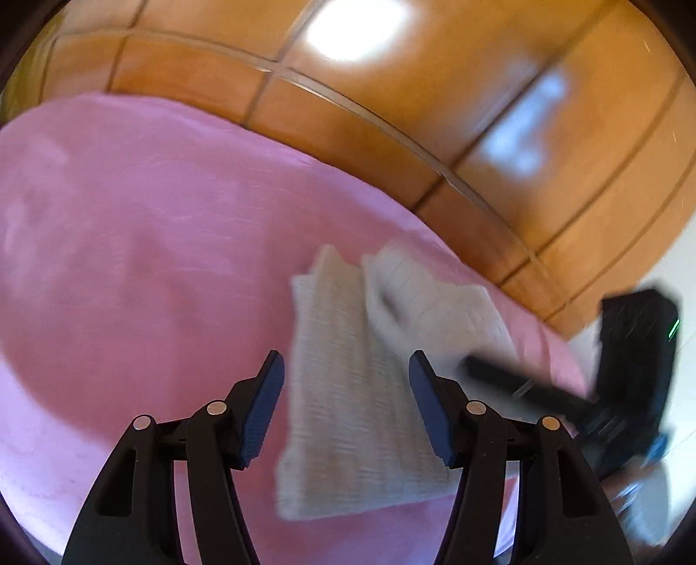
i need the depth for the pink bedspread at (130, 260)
Seen from the camera, the pink bedspread at (130, 260) lies at a depth of 16.1 centimetres.
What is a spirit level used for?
A spirit level is used to check whether a surface is perfectly horizontal or vertical.
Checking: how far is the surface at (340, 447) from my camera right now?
The depth of the surface at (340, 447) is 15.4 centimetres.
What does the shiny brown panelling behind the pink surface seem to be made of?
It seems to be made of polished wood.
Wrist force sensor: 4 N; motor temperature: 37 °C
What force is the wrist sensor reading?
The wrist sensor is reading 4 N.
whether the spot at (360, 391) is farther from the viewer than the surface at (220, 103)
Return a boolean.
False
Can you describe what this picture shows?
A black two-fingered gripper is held over a pale, crumpled piece of fabric on a pink cloth-covered surface, with brown panelling behind it and a blurry dark object at the right.
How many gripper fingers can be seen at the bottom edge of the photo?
Two fingers
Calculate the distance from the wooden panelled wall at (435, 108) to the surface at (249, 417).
Going straight from the wooden panelled wall at (435, 108) to the surface at (249, 417) covers 52.4 centimetres.
